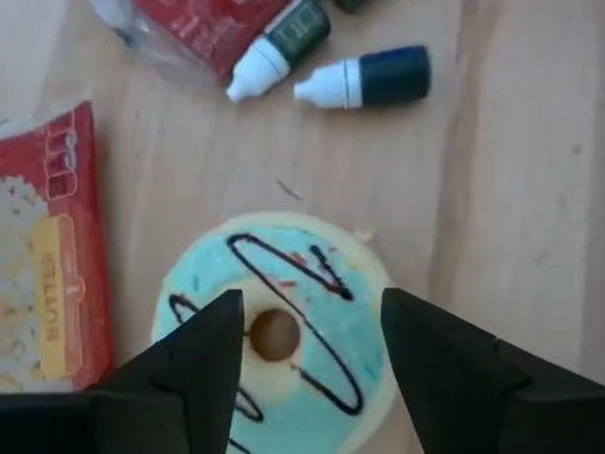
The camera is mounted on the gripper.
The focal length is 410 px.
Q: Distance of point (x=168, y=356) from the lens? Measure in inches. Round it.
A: Around 3 in.
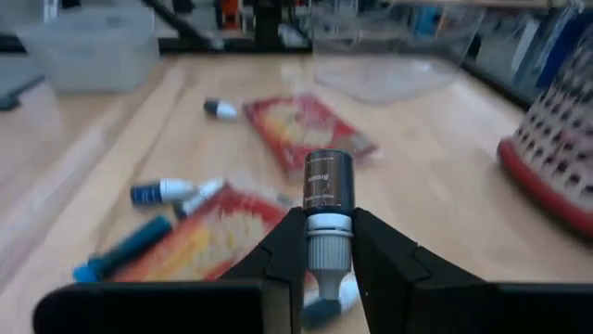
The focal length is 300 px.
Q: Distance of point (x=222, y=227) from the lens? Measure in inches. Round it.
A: Around 9 in.
